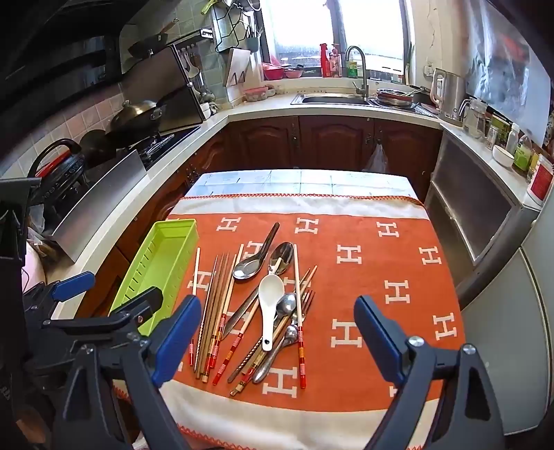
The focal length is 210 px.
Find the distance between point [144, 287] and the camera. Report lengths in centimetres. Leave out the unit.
36.7
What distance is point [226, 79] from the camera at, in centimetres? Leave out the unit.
87.5
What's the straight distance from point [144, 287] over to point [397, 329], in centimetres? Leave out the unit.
44.1
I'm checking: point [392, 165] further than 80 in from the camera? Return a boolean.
False
